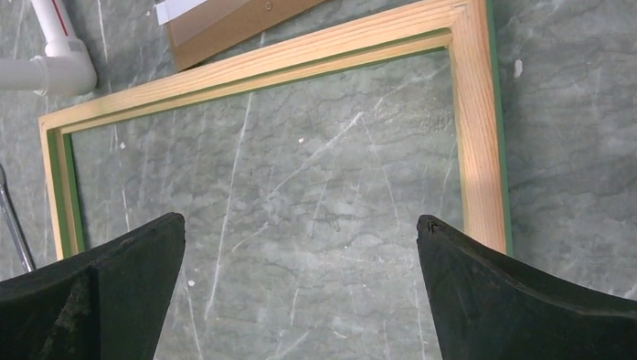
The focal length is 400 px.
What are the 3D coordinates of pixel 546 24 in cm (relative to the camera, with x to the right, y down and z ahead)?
(10.2, -7.0, 17.5)

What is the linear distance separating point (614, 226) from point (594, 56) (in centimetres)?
7.4

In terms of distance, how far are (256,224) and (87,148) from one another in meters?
0.230

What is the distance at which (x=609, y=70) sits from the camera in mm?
166

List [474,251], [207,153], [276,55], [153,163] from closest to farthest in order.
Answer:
[474,251]
[276,55]
[207,153]
[153,163]

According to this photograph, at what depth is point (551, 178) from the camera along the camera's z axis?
18.4cm

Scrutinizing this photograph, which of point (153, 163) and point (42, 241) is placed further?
point (42, 241)

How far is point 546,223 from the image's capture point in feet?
0.618

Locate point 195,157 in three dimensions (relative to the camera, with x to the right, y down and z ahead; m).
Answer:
(-0.098, -0.018, 0.313)

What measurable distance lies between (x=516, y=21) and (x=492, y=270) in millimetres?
141

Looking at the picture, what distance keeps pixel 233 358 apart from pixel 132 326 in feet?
0.801

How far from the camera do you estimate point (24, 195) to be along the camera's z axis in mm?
499

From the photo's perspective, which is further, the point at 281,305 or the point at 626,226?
the point at 281,305

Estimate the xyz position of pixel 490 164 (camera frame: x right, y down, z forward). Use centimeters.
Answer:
(7.6, -0.7, 17.6)

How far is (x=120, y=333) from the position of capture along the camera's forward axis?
10.1 cm

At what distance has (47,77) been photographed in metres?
0.326

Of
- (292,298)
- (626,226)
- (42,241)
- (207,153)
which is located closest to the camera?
(626,226)

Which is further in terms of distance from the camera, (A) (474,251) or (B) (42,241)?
(B) (42,241)

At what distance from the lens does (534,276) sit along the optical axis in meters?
0.088

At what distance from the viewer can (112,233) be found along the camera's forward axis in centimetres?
39.8

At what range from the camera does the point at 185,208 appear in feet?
1.080

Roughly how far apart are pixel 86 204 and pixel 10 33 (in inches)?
9.19

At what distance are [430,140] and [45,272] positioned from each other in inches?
7.01
